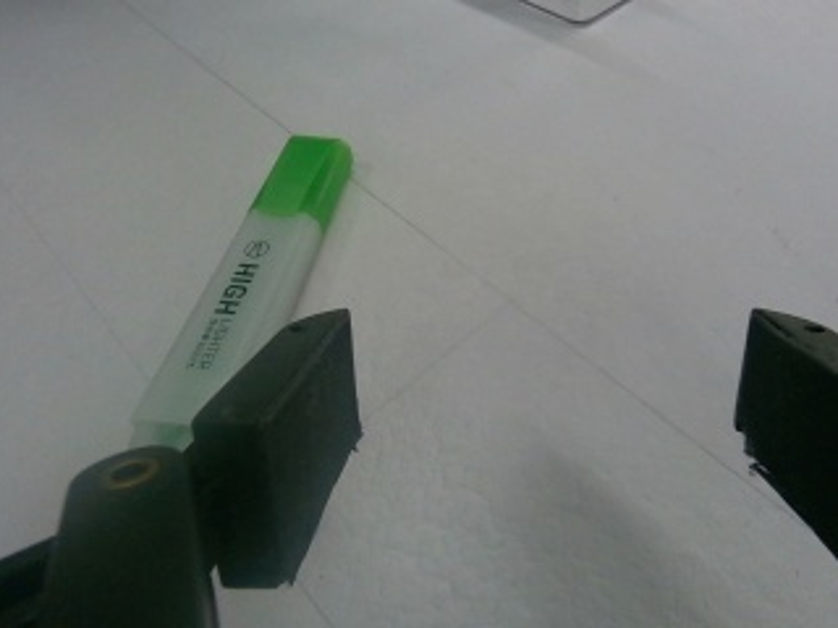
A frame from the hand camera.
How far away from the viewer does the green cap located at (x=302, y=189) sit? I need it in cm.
about 18.5 centimetres

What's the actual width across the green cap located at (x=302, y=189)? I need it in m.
about 0.022 metres

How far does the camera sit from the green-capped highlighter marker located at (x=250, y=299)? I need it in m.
about 0.157 metres

